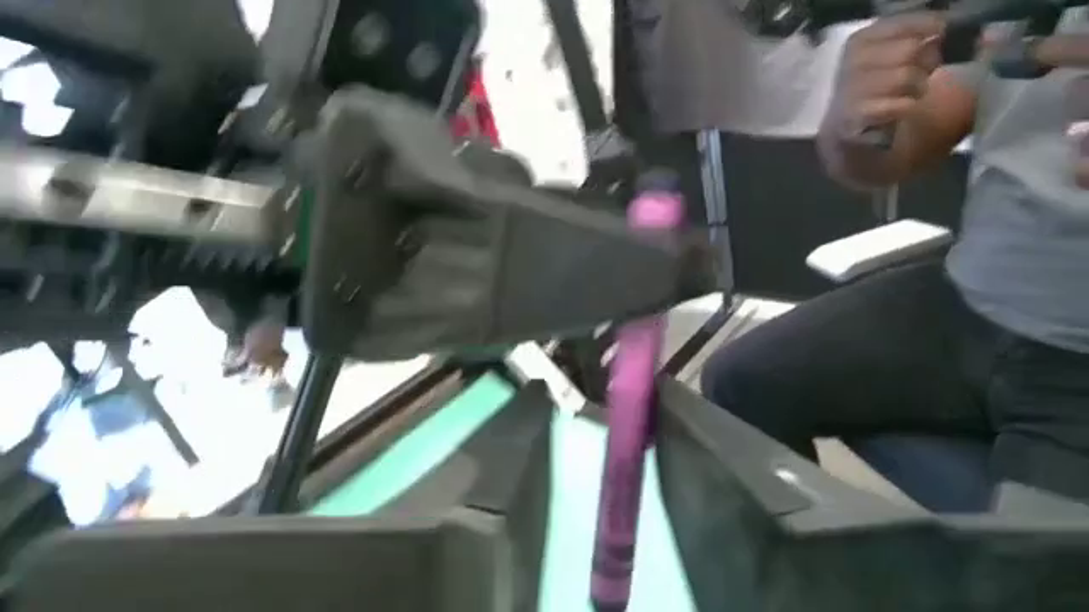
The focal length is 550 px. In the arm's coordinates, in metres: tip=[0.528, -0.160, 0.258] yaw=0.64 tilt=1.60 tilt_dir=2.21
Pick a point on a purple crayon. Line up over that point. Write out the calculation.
Purple crayon: at (621, 391)
Where the gripper would land: (600, 408)
Error right in the image ~ 0.005 m
Error up in the image ~ -0.002 m
Image right, in the arm's axes = (cos(yaw), sin(yaw)) = (cos(0.64), sin(0.64)) = (0.802, 0.597)
Image up, in the arm's axes = (-sin(yaw), cos(yaw)) = (-0.597, 0.802)
Move = error right * image right + error up * image up = 0.005 * (0.802, 0.597) + (-0.002) * (-0.597, 0.802) = (0.005, 0.001) m
Target = tip + move = (0.528, -0.160) + (0.005, 0.001) = (0.533, -0.159) m
Distance to move = sqrt(0.005**2 + 0.001**2) = 0.005 m
Lined up to begin with (within 0.02 m)? 0.005 < 0.02, so yes
